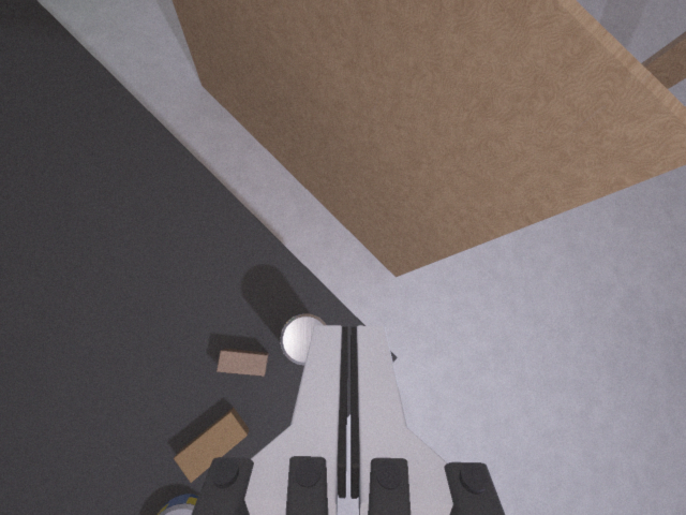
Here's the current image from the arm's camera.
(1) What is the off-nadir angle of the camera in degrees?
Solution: 15
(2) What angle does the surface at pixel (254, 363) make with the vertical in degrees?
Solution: 90
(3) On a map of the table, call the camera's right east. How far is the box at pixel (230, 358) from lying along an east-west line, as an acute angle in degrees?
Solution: 7
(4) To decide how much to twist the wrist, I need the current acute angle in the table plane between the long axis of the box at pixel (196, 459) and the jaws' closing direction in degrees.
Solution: 38
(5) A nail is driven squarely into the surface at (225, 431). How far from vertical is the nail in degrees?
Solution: 0
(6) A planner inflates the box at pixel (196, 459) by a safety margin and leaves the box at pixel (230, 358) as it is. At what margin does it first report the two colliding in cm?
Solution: 6
